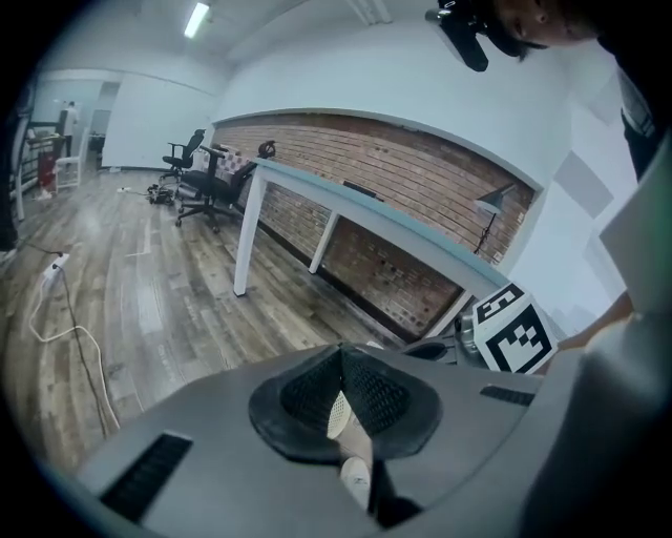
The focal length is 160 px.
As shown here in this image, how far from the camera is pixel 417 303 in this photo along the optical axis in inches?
42.74

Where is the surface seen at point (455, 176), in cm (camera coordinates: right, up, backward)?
(77.6, 60.4, -83.1)

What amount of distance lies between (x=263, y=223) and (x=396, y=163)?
63.59 inches

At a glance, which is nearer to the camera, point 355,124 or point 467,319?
point 467,319

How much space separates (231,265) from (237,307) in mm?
428

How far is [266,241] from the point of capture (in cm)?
164.9

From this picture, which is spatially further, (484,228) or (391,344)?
(391,344)

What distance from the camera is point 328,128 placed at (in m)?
1.227

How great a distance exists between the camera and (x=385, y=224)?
0.371 meters

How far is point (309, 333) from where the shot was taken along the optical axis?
0.877 m

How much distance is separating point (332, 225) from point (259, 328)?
919mm

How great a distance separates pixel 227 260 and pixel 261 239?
0.606m

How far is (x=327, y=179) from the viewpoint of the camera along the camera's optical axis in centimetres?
131.4

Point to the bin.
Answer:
(337, 413)

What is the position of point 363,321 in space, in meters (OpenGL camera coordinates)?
(0.198, -0.418, -1.185)

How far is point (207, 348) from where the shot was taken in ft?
1.761

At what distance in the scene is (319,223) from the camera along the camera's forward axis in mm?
1419

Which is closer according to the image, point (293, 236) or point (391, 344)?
point (391, 344)
